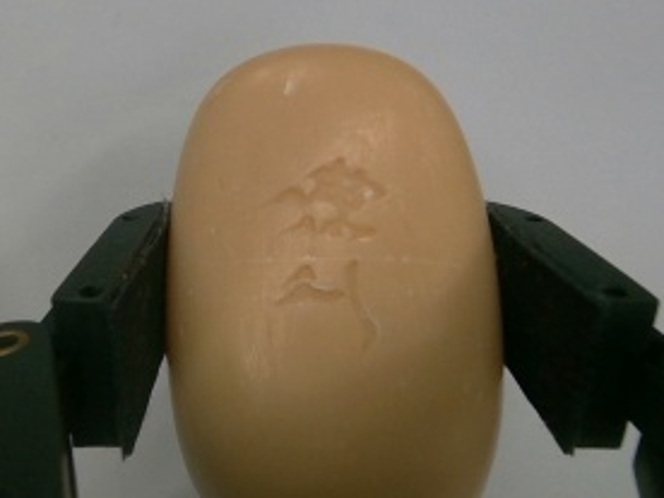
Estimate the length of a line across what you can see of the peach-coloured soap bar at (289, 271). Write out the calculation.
Real span ≈ 5.2 cm
Edges: (169, 271), (494, 271)
Span in the image = 494 - 169 = 325 px
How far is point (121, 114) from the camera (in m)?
0.193
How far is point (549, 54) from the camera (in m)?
0.208
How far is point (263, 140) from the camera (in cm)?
8.4
